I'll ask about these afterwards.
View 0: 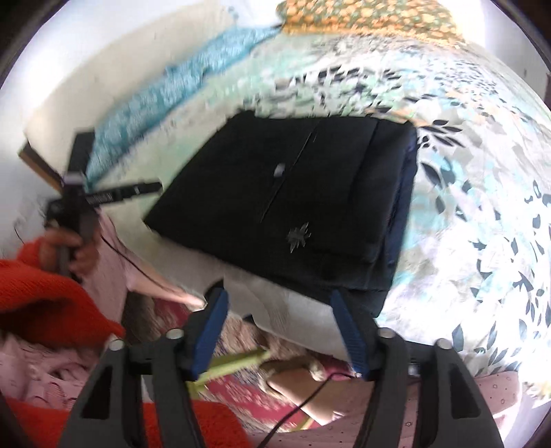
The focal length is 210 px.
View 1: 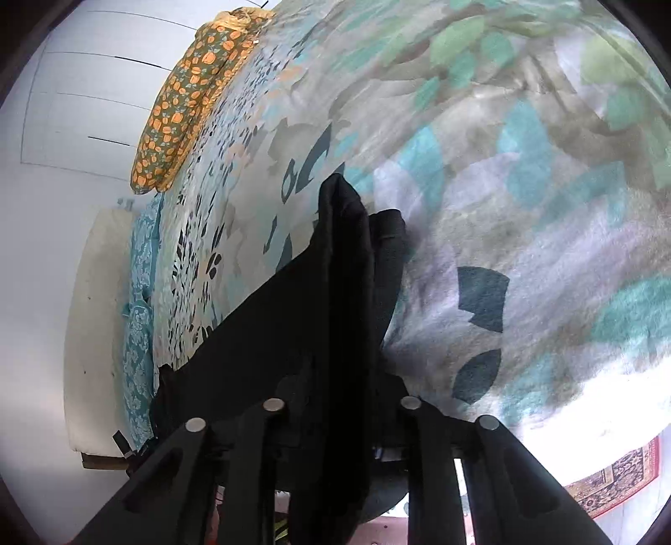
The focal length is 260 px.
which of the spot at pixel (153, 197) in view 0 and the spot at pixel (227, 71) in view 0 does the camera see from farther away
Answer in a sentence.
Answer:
The spot at pixel (227, 71) in view 0 is more distant.
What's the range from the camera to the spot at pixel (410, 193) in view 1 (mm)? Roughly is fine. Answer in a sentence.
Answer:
I'd estimate 113 mm.
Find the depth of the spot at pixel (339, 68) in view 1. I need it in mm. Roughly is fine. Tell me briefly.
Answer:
178 mm.
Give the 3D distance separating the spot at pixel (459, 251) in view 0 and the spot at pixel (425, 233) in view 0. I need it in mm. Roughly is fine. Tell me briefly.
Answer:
Roughly 41 mm in a straight line.
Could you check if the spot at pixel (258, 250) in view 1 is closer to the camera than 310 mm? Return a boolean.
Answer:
true
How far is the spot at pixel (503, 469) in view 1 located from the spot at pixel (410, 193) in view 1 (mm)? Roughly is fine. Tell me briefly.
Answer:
Around 115 mm.
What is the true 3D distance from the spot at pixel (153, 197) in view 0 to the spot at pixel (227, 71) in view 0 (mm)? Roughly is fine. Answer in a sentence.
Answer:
I'd say 732 mm.
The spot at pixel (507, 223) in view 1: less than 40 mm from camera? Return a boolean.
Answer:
false
